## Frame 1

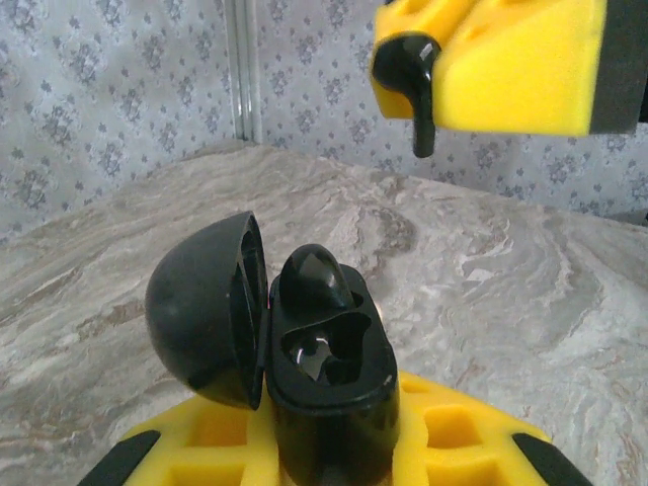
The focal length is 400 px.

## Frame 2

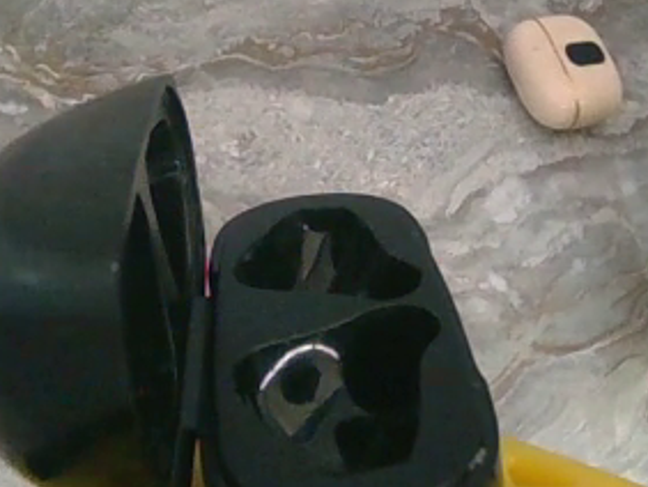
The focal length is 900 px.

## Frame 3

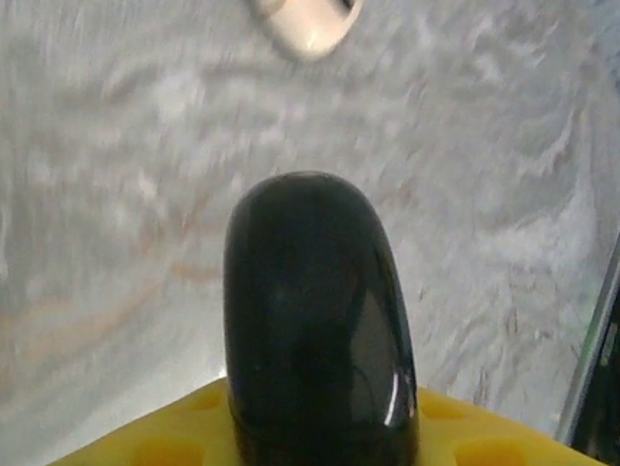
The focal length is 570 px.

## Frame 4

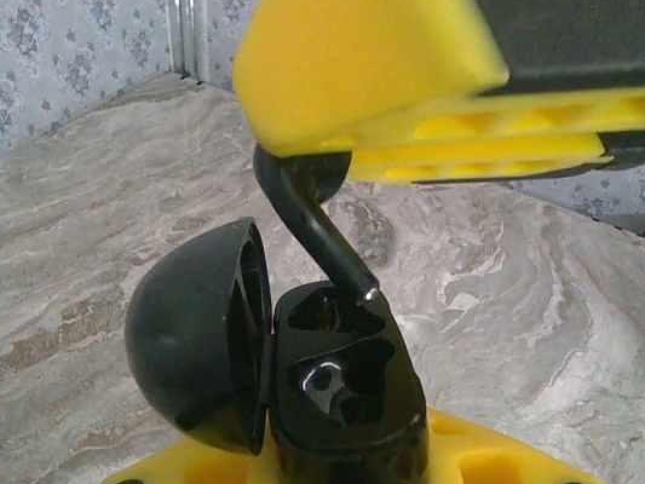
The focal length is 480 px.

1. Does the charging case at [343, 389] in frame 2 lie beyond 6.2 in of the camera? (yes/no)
No
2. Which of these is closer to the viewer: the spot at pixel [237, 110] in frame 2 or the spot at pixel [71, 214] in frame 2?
spot at pixel [71, 214] in frame 2
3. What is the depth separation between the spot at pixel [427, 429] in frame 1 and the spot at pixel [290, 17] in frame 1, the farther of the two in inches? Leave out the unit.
24.9
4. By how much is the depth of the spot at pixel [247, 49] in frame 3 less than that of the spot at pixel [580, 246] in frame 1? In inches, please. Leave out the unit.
10.9
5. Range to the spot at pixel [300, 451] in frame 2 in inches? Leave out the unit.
2.5
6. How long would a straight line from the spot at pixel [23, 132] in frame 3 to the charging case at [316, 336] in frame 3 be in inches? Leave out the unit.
5.3
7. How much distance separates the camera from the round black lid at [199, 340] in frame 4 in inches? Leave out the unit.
2.1
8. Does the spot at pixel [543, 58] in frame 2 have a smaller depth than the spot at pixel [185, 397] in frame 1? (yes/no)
No
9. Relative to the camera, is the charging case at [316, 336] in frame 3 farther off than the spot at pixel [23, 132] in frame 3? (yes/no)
No
